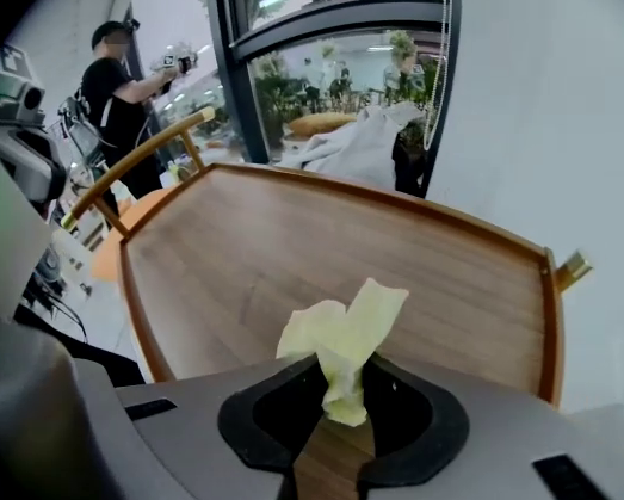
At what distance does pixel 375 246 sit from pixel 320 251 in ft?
0.172

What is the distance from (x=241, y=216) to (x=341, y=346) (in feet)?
0.709

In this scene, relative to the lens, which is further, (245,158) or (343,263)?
(245,158)

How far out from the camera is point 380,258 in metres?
0.151

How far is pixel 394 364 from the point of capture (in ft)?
0.232

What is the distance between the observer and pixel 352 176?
398 millimetres

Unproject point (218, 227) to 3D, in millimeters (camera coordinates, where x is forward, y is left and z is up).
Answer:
(244, 129, 32)

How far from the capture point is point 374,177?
371 millimetres

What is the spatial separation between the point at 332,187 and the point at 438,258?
0.158m

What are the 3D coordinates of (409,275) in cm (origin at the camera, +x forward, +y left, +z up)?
(13.2, -8.0, -2.0)

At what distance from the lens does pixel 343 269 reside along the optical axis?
153 millimetres

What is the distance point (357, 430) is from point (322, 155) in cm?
61.7

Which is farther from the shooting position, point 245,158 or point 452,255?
point 245,158

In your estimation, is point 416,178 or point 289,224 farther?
point 416,178

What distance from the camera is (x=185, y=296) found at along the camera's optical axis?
0.578 ft

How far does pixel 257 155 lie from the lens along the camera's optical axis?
971 millimetres

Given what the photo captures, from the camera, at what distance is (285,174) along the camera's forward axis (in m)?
0.278

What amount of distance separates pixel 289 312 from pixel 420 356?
0.332ft

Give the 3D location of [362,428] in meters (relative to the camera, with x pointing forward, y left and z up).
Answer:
(0.072, -0.024, -0.102)

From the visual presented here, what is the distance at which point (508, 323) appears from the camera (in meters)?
0.079

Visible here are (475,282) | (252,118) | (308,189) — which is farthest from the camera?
(252,118)

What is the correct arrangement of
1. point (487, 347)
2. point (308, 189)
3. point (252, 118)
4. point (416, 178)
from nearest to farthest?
point (487, 347) < point (308, 189) < point (416, 178) < point (252, 118)

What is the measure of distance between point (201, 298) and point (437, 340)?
8.30 inches
